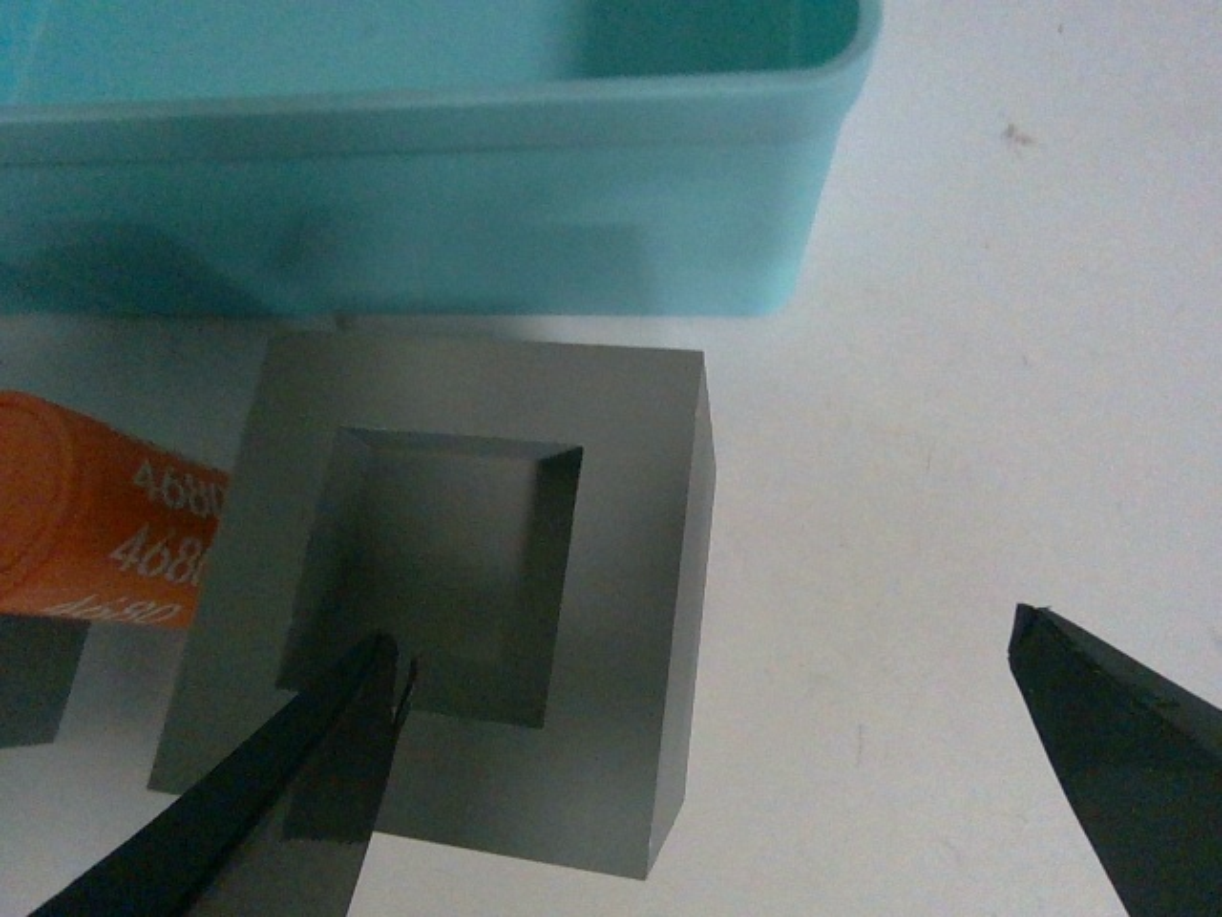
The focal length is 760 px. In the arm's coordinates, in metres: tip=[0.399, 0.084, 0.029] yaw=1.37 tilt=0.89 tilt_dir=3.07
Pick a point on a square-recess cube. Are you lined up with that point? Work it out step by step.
Square-recess cube: at (611, 575)
Spot straight below the gripper: (683, 661)
Offset right in the image ~ -0.012 m
Offset up in the image ~ 0.014 m
Image right, in the arm's axes = (cos(yaw), sin(yaw)) = (cos(1.37), sin(1.37)) = (0.199, 0.980)
Image up, in the arm's axes = (-sin(yaw), cos(yaw)) = (-0.980, 0.199)
Move = offset right * image right + offset up * image up = -0.012 * (0.199, 0.980) + 0.014 * (-0.980, 0.199) = (-0.016, -0.009) m
New position = tip + move = (0.399, 0.084) + (-0.016, -0.009) = (0.383, 0.075) m
Distance to move = sqrt((-0.016)**2 + (-0.009)**2) = 0.018 m
Lined up (within 0.02 m)? 0.018 < 0.02, so yes
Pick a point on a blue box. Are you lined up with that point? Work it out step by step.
Blue box: at (422, 213)
Spot straight below the gripper: (683, 661)
Offset right in the image ~ -0.060 m
Offset up in the image ~ 0.102 m
Image right, in the arm's axes = (cos(yaw), sin(yaw)) = (cos(1.37), sin(1.37)) = (0.199, 0.980)
Image up, in the arm's axes = (-sin(yaw), cos(yaw)) = (-0.980, 0.199)
Move = offset right * image right + offset up * image up = -0.060 * (0.199, 0.980) + 0.102 * (-0.980, 0.199) = (-0.112, -0.039) m
New position = tip + move = (0.399, 0.084) + (-0.112, -0.039) = (0.287, 0.045) m
Distance to move = sqrt((-0.112)**2 + (-0.039)**2) = 0.119 m
Lined up (within 0.02 m)? 0.119 >= 0.02, so no
